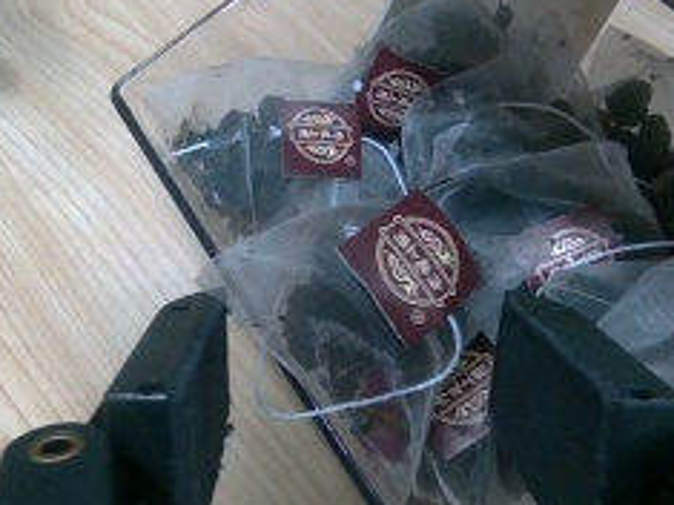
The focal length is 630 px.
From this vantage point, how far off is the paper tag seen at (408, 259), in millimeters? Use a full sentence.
The camera is separated from the paper tag seen at (408, 259) by 125 millimeters.

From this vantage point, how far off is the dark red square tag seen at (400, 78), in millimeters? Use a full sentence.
The camera is separated from the dark red square tag seen at (400, 78) by 151 millimeters.

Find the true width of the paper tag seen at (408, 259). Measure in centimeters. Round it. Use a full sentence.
The paper tag seen at (408, 259) is approximately 2 centimeters in width.

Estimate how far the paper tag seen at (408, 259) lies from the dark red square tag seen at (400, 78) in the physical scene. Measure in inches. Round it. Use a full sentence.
distance from the dark red square tag seen at (400, 78) to the paper tag seen at (408, 259) is roughly 2 inches

